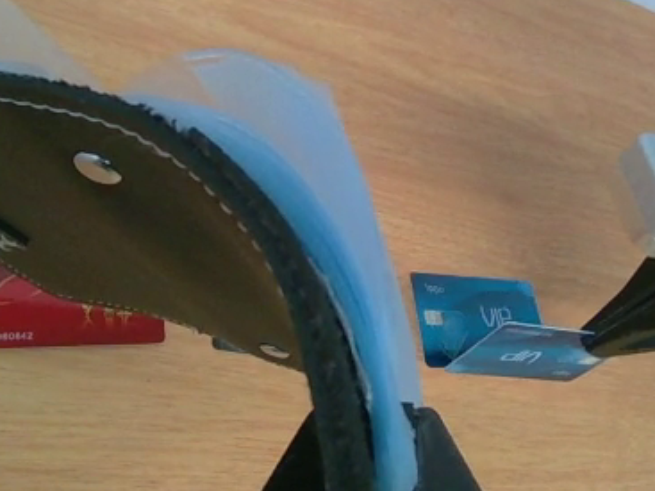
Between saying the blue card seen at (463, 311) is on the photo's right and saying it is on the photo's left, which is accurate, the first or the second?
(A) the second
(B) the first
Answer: B
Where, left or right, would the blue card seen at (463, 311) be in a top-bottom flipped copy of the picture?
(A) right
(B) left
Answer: A
